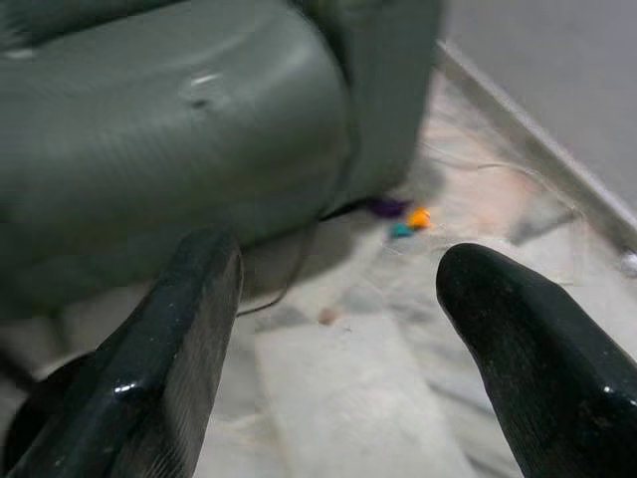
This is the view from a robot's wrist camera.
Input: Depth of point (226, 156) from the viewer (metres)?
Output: 0.605
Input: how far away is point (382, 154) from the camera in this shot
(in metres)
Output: 0.856
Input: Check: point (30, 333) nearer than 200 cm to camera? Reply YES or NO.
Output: YES
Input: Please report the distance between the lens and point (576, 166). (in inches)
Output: 34.7
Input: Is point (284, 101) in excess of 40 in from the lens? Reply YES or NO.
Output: NO
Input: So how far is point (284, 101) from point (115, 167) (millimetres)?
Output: 253
